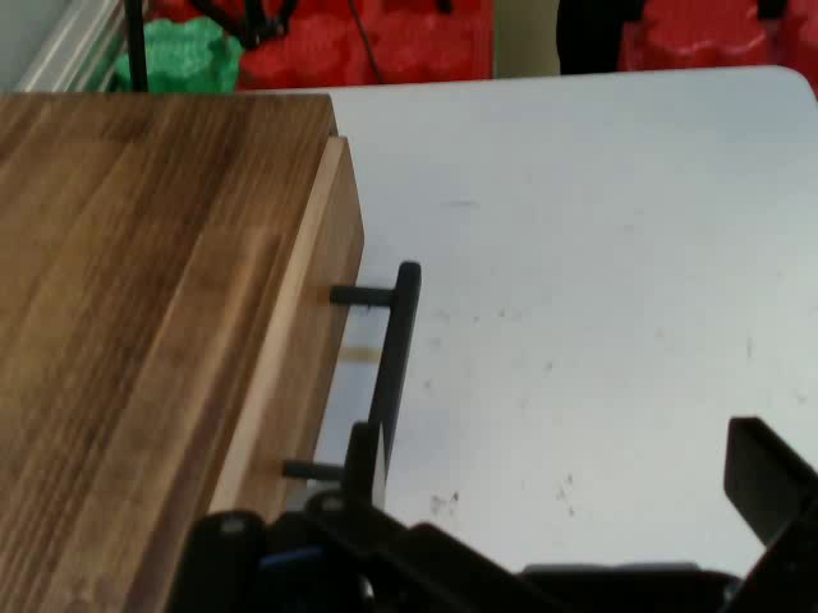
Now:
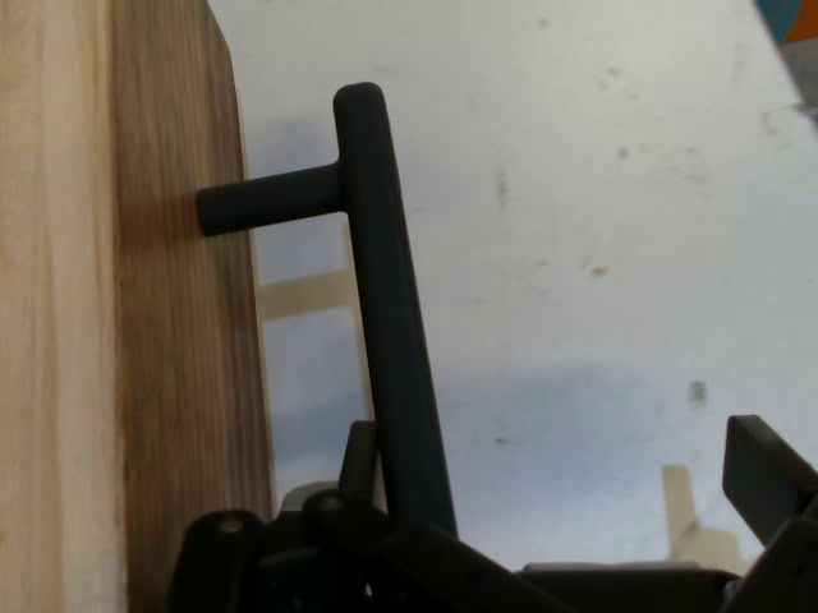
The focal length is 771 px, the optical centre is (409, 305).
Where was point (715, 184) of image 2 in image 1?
out of view
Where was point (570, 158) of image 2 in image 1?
[792, 330]
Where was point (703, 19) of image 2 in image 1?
out of view
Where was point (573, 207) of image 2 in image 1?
[791, 354]
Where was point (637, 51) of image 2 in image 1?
out of view
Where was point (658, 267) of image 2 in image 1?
out of view
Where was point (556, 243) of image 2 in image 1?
[779, 369]
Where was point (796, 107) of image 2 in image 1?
out of view
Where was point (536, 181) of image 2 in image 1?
[771, 337]
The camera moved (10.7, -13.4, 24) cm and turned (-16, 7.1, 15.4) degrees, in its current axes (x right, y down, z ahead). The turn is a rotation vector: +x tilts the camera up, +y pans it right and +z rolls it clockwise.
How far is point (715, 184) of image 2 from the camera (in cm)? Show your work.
Match in image 1: out of view, so can't triangulate
Depth by eye: about 26.9 cm
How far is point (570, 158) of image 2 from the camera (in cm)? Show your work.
Match in image 1: (792, 330)
Lens distortion: small
With the camera's turn undone = (792, 330) rotated by (16, -7.1, -15.4) degrees = (659, 26)
Parallax in y = 26 - 158 = -132 px
Pixels from centre = 26 - 305 = -279 px
Depth = (focal length * move down - pixels from centre * move ahead) / parallax = (771 * (-13.4) - (-279) * 24) / (-132) = (-10331.4 - (-6696)) / (-132) = -3635.4 / (-132) = 27.5 cm
